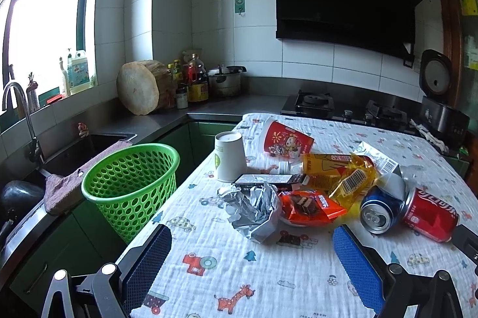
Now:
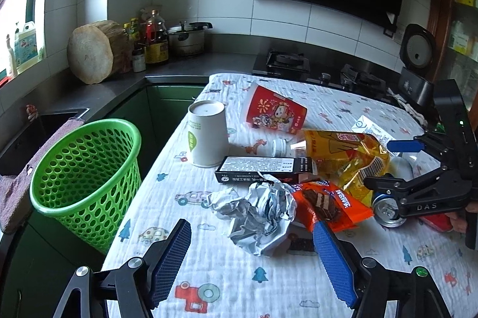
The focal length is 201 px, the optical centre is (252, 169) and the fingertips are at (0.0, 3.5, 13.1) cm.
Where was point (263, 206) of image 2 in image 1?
[257, 201]
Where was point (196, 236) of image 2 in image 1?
[209, 225]
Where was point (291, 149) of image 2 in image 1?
[292, 168]
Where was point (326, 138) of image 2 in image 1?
[320, 159]
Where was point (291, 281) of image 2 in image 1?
[274, 264]
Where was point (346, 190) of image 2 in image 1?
[332, 198]
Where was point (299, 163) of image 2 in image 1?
[294, 177]
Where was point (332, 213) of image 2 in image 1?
[311, 210]
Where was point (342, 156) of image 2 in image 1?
[334, 173]
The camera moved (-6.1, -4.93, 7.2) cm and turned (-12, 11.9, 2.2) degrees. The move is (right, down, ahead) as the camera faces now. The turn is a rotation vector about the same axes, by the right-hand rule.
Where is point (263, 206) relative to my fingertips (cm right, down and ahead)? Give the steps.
Same point in image 1: (257, 201)
Lens distortion: small
Corrected for the turn = (257, 201) rotated by (12, -11.9, -2.2) degrees = (215, 159)
Parallax in x = 215 - 263 = -48 px
Pixels from centre = 215 - 252 = -37 px
Depth = (focal length · move right - pixels from centre · move ahead) / parallax = (201 · (-6.1) - (-37) · 7.2) / (-48) = (-1226.1 - (-266.4)) / (-48) = -959.7 / (-48) = 20.0 cm
Right of the camera = (x - centre x) · depth / focal length = (263 - 252) · 20.0 / 201 = 1.1 cm
Down from the camera = (y - centre y) · depth / focal length = (206 - 169) · 20.0 / 201 = 3.7 cm
From the fingertips = (right, down, depth) - fingertips = (1.1, 3.7, 20.0) - (0.0, 3.5, 13.1) = (1.1, 0.2, 6.9) cm
Is that point where the fingertips would close? no
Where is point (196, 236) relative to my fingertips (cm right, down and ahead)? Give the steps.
Same point in image 1: (209, 225)
Lens distortion: small
Corrected for the turn = (209, 225) rotated by (12, -11.9, -2.2) degrees = (167, 186)
Parallax in y = 186 - 236 = -50 px
Pixels from centre = 186 - 169 = 17 px
Depth = (focal length · move down - pixels from centre · move ahead) / parallax = (201 · (-4.93) - 17 · 7.2) / (-50) = (-990.93 - 122.4) / (-50) = -1113.33 / (-50) = 22.3 cm
Right of the camera ≈ -6.7 cm
Down from the camera ≈ 7.9 cm
From the fingertips = (right, down, depth) - fingertips = (-6.7, 7.9, 22.3) - (0.0, 3.5, 13.1) = (-6.7, 4.4, 9.2) cm
Is that point where the fingertips would close? no
